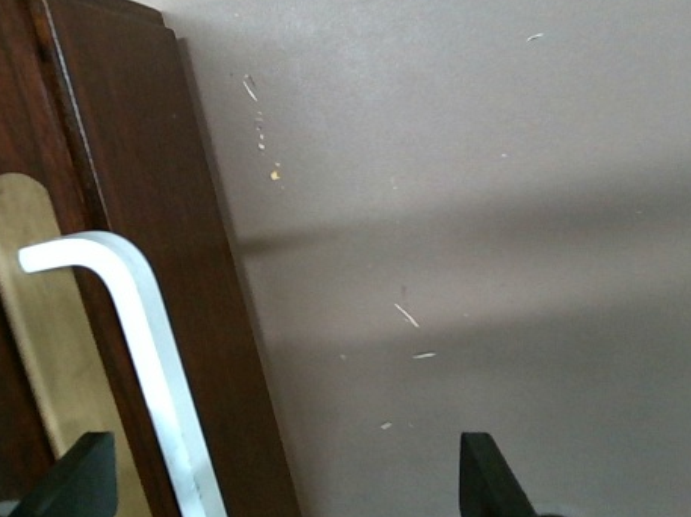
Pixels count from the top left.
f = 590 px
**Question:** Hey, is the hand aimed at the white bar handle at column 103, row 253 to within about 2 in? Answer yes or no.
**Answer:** No

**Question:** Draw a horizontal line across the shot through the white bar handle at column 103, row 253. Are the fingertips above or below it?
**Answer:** Below

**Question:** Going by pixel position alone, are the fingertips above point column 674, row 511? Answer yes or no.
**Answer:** Yes

